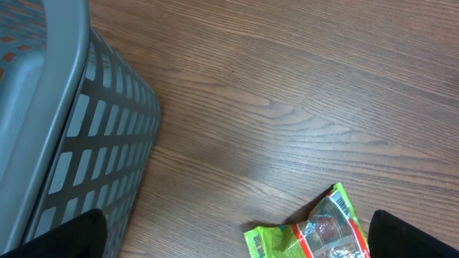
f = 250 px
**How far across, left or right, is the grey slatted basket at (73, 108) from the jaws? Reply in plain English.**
The arm's lateral step to align the jaws with the grey slatted basket at (73, 108) is 7.1 centimeters to the left.

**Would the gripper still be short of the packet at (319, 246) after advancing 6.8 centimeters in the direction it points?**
yes

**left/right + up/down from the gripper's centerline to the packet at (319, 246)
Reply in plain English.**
In its own frame, the gripper should go toward the packet at (319, 246) by 11.6 centimeters to the right and 21.1 centimeters down.

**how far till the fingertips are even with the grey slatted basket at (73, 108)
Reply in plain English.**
Depth-wise, along the approach, the grey slatted basket at (73, 108) lies in front of the fingers by 3.4 centimeters.

